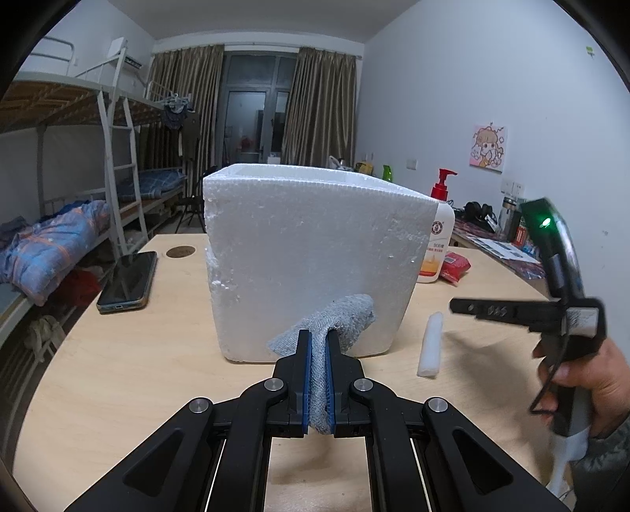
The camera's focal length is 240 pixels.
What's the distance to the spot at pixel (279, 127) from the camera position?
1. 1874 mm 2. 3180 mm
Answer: 2
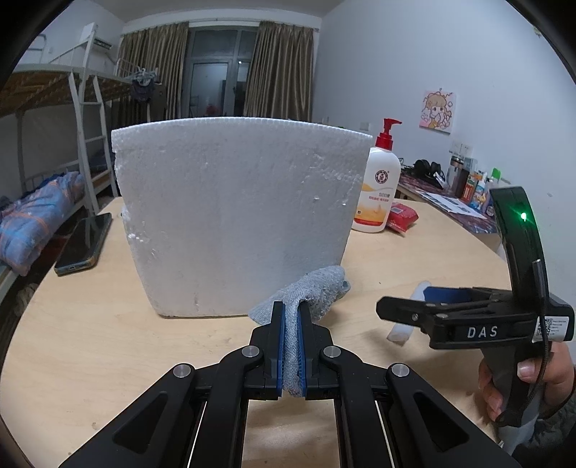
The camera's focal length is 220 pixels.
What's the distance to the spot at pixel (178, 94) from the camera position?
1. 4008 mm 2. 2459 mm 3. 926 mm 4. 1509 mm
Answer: 2
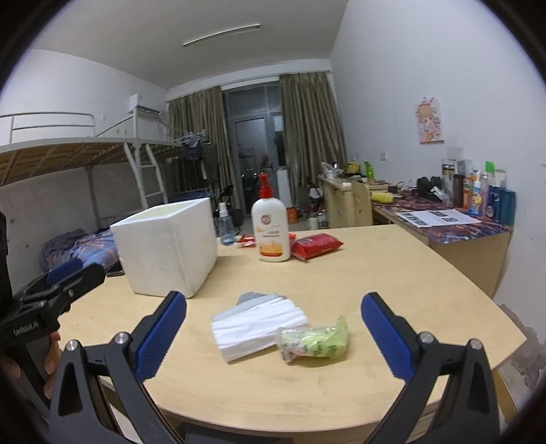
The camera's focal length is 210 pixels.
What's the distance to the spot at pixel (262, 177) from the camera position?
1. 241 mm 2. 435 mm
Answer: 2
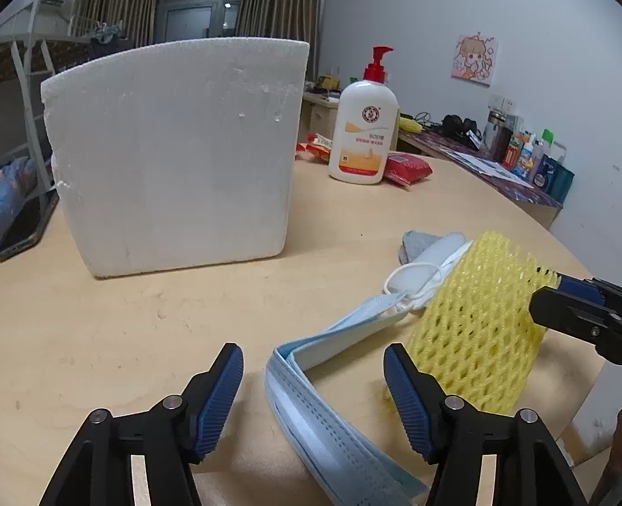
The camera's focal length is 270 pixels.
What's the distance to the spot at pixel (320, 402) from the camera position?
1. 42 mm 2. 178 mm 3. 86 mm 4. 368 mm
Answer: 3
